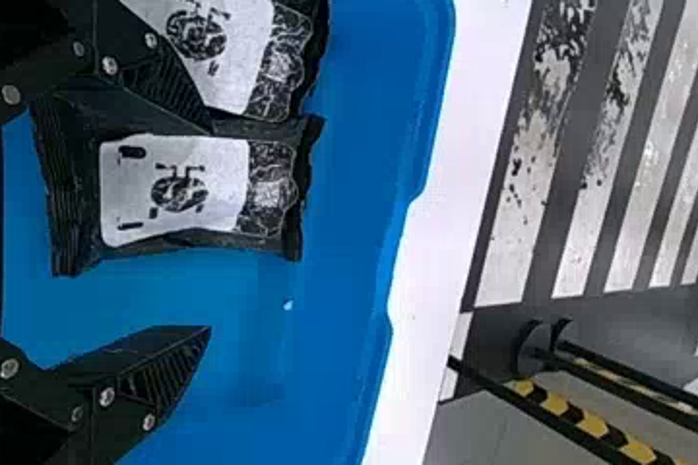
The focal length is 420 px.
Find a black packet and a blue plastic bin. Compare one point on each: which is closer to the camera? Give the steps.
Black packet: pixel (78, 130), depth ≈ 19.7 cm
Blue plastic bin: pixel (278, 402), depth ≈ 30.7 cm
Compare the depths: 19.7 < 30.7
Closer: black packet
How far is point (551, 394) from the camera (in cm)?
218.9
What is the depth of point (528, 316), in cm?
219.8
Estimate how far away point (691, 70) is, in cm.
281.8
